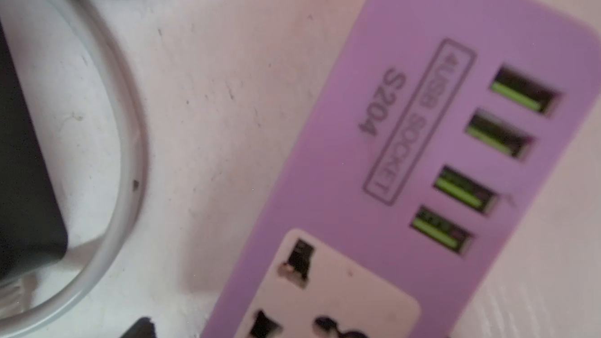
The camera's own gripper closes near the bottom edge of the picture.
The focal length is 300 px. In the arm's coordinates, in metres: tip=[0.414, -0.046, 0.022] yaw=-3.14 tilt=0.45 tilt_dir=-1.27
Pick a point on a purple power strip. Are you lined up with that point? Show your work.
Purple power strip: at (468, 76)
Where the gripper would land: (282, 334)
Gap right in the image ≈ 0.041 m
Gap up in the image ≈ 0.068 m
Image right, in the arm's axes = (cos(yaw), sin(yaw)) = (cos(-3.14), sin(-3.14)) = (-1.000, -0.002)
Image up, in the arm's axes = (-sin(yaw), cos(yaw)) = (0.002, -1.000)
Move = gap right × image right + gap up × image up = 0.041 × (-1.000, -0.002) + 0.068 × (0.002, -1.000) = (-0.041, -0.068) m
Target = tip + move = (0.414, -0.046) + (-0.041, -0.068) = (0.373, -0.114) m
Length of the move = √((-0.041)² + (-0.068)²) = 0.079 m
Lined up (within 0.02 m)? 0.079 ≥ 0.02, so no
